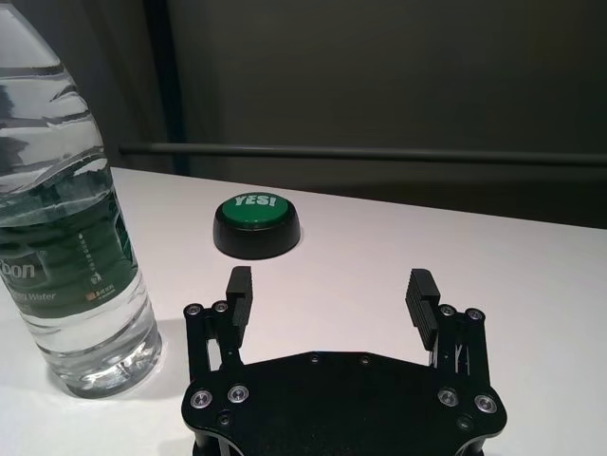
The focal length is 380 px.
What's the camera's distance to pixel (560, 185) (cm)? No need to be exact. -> Approx. 89cm.
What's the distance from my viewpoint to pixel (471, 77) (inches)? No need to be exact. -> Approx. 31in.
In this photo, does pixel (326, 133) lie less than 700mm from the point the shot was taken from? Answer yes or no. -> No.
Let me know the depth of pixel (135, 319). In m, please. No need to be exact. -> Approx. 0.22m.
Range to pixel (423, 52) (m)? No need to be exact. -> Approx. 0.78m.
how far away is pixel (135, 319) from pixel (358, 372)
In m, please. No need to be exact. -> Approx. 0.17m.
